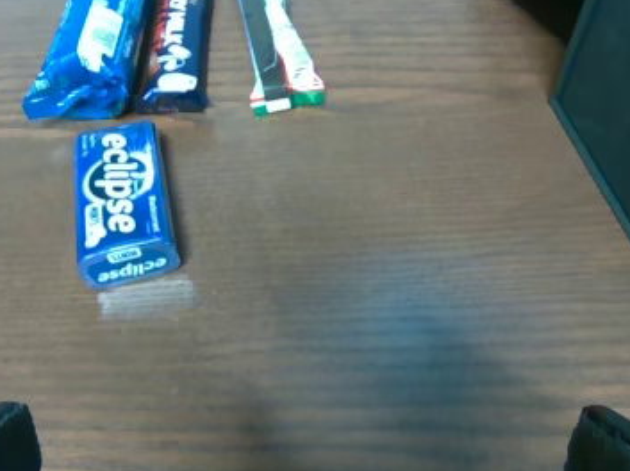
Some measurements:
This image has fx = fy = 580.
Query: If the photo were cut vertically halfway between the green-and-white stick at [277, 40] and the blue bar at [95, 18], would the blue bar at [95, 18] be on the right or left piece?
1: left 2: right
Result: 1
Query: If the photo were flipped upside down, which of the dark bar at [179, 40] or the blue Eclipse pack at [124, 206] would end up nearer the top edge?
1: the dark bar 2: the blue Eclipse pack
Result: 2
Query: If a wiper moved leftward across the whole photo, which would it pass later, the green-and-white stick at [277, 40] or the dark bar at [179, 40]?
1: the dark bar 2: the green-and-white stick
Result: 1
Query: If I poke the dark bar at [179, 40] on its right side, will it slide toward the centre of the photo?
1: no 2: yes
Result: 1
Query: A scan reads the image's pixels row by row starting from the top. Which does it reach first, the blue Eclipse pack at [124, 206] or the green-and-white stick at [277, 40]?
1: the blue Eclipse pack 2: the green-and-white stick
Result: 2
